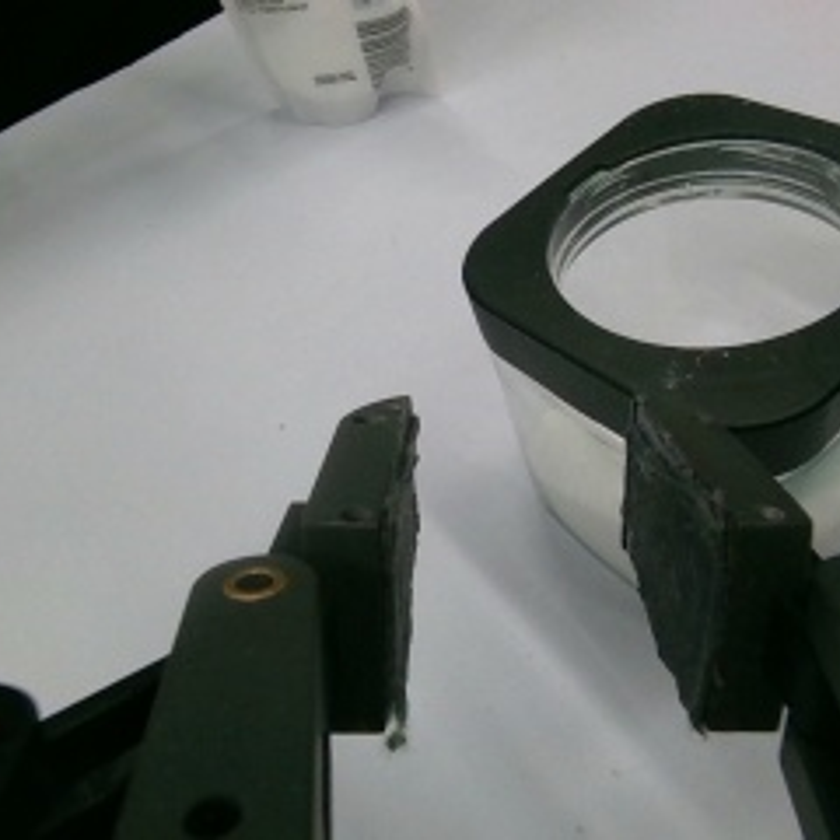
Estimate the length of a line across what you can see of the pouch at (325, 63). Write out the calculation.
True size: about 7.8 cm
Edges: (257, 63), (425, 63)
Size in the image = 425 - 257 = 168 px
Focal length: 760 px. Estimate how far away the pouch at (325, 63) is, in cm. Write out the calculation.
Depth = focal length * true size / size in the image = 760 * 7.8 / 168 = 35.3 cm
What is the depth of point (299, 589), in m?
0.070
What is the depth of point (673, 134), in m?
0.153
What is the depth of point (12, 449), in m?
0.272
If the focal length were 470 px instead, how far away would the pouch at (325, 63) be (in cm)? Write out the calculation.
Depth = focal length * true size / size in the image = 470 * 7.8 / 168 = 21.8 cm
